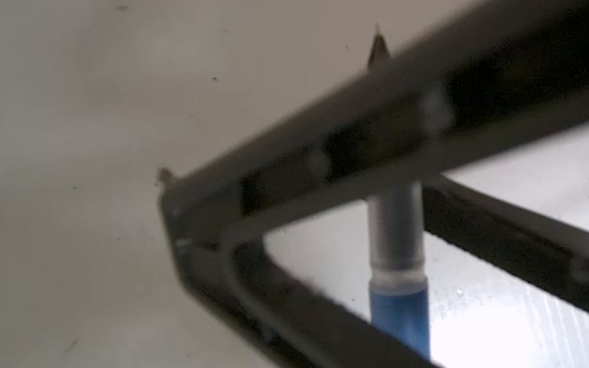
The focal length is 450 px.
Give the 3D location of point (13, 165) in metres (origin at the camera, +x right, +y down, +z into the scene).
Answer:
(-0.073, -0.004, 0.146)

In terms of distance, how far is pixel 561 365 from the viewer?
0.486 ft

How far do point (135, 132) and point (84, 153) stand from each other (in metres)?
0.014

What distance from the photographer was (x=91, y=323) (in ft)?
0.477

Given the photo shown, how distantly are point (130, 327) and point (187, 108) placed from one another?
0.206 ft

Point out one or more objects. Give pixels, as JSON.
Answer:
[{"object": "blue pen", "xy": [397, 301]}]

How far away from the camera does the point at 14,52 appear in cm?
14.6

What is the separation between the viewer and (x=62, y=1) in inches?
5.78

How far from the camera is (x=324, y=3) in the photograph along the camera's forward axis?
0.148 m

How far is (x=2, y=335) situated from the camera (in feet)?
0.476

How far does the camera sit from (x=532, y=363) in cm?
14.8

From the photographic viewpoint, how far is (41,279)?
0.477ft

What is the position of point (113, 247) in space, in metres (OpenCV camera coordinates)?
(-0.049, 0.018, 0.146)
